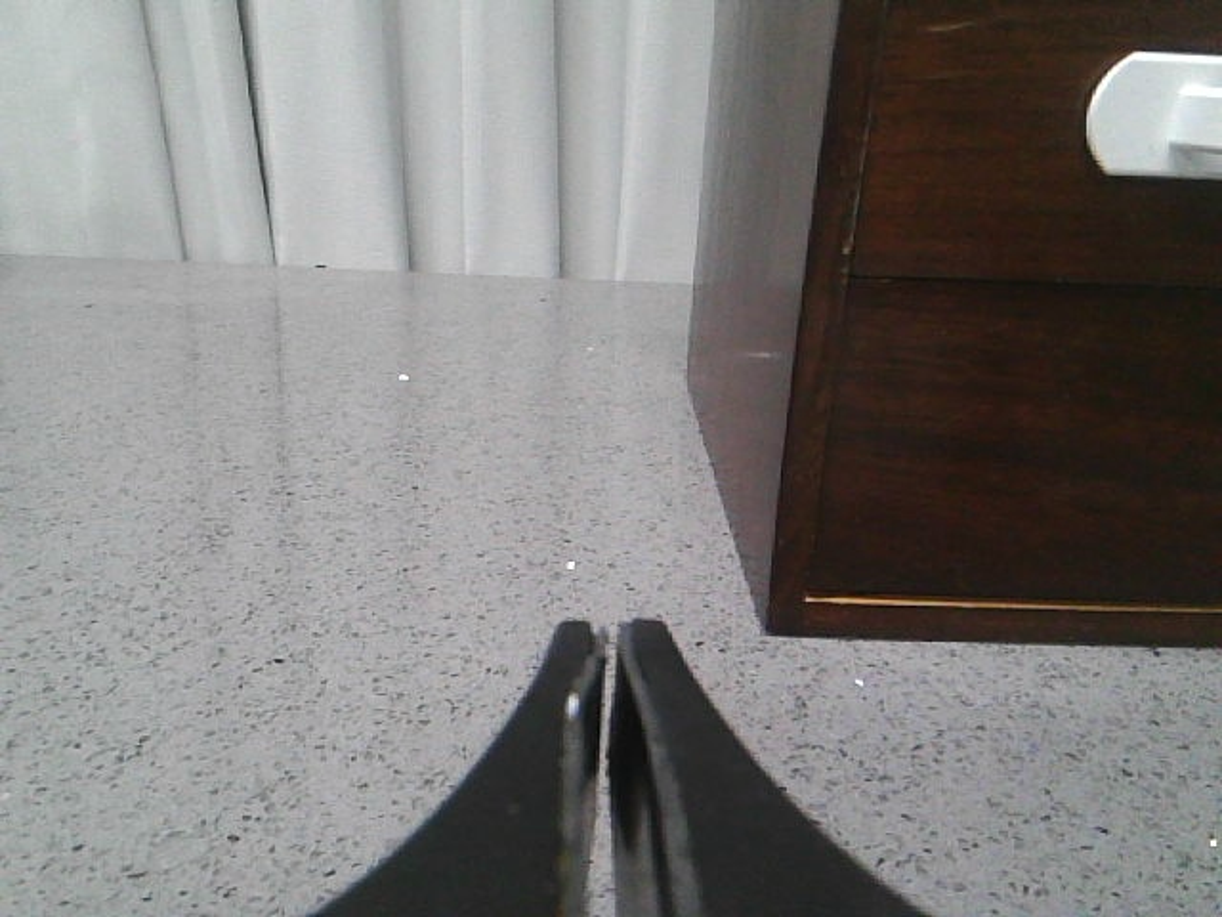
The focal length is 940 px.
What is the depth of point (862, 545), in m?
0.289
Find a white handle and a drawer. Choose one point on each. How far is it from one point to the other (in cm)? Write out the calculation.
White handle: at (1156, 115), depth ≈ 24.0 cm
Drawer: at (1041, 144), depth ≈ 24.7 cm
Difference in the image plane ≈ 2.6 cm
Depth difference = 24.7 - 24.0 = 0.7 cm
Total distance = √(difference in the image plane² + depth difference²) = √(2.6² + 0.7²) = 2.7 cm
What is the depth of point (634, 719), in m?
0.090
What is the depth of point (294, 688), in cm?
26.7
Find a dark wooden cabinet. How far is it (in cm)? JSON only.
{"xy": [755, 344], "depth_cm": 32.5}
